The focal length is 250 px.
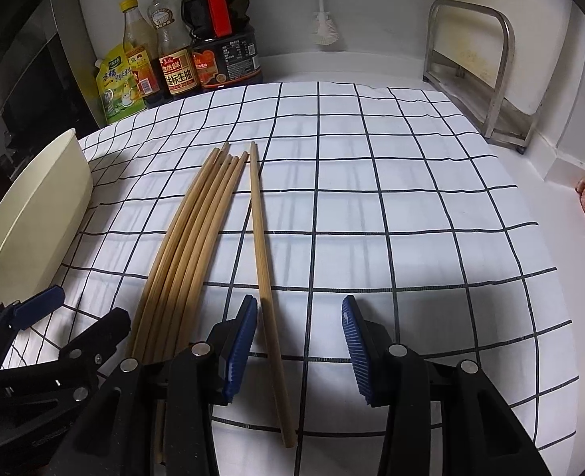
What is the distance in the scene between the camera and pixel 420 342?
10.5cm

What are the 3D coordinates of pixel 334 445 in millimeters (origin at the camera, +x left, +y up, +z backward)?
(-19, -95, -82)

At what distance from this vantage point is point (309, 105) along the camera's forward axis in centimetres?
24.8

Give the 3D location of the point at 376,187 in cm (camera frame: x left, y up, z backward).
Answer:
(-6.1, 3.7, -17.1)

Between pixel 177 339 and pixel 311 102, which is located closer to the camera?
pixel 177 339

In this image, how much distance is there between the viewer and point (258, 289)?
136mm

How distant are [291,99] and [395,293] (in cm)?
24.1

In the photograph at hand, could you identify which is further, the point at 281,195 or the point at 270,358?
the point at 281,195

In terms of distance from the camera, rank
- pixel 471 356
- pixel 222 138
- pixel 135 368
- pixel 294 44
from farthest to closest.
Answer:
pixel 294 44, pixel 222 138, pixel 471 356, pixel 135 368

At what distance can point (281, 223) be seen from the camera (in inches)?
6.39

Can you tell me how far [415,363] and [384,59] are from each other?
0.45 metres

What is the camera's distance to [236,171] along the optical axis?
0.20 meters

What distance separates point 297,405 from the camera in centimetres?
9.7

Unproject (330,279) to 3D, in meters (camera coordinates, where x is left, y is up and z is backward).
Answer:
(-0.021, -0.023, -0.135)

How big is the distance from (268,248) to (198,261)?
45 mm

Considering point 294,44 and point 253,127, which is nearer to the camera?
point 253,127

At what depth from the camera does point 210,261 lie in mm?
151

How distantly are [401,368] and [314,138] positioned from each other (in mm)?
204

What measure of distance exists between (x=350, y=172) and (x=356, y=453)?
0.605 feet

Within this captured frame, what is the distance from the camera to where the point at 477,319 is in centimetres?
10.3

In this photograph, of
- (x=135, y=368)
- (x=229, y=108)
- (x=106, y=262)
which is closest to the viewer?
(x=135, y=368)

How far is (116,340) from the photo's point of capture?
100 millimetres

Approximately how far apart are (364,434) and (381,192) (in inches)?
6.03
